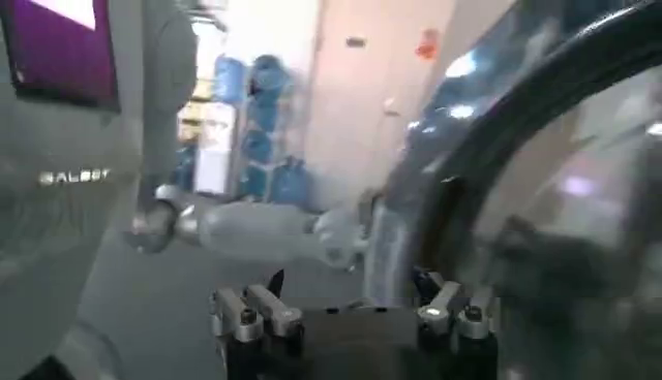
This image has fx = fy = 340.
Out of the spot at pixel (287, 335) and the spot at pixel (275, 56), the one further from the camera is the spot at pixel (275, 56).
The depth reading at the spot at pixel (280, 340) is 13.2 centimeters.
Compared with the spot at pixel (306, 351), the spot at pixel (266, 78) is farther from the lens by 222.8 centimeters.
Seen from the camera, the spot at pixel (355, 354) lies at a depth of 12.7 centimeters.
